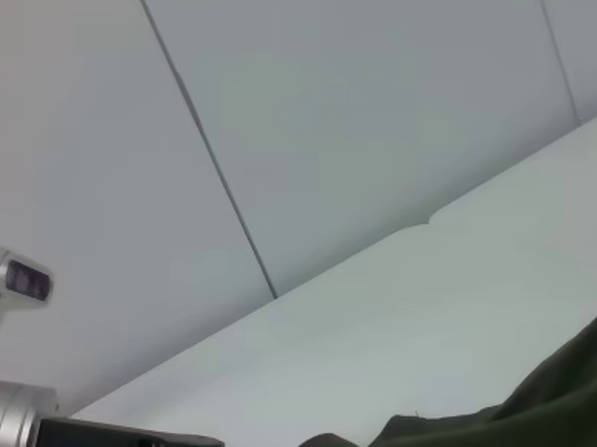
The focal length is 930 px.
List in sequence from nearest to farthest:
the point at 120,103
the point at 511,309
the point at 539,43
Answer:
the point at 511,309, the point at 120,103, the point at 539,43

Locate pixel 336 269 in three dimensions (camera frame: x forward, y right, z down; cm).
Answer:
(88.4, 3.6, 4.4)

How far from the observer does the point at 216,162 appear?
860 mm

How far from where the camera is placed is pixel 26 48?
2.552ft

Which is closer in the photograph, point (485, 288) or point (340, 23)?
point (485, 288)

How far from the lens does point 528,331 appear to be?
625 mm

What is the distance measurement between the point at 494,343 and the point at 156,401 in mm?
297

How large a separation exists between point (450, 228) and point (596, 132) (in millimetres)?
200

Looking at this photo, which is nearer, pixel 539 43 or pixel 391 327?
pixel 391 327

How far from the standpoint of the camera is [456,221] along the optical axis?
34.28 inches

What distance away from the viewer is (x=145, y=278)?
33.56 inches

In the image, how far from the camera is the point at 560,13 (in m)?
0.97

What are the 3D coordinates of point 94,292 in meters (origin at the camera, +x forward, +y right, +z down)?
(0.837, -0.181, 0.062)

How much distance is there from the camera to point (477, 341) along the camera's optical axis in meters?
0.64

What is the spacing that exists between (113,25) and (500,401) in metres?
0.46

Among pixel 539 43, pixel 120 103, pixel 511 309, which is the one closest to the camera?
pixel 511 309

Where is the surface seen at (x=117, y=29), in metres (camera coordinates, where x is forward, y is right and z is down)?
(0.803, -0.154, -0.165)

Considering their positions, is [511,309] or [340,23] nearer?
[511,309]

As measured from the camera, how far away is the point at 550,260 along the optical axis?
2.339ft

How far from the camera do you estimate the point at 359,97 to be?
2.958 feet

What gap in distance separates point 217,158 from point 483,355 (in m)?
0.34

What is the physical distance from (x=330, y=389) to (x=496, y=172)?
400 millimetres

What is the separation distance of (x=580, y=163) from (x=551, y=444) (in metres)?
0.45
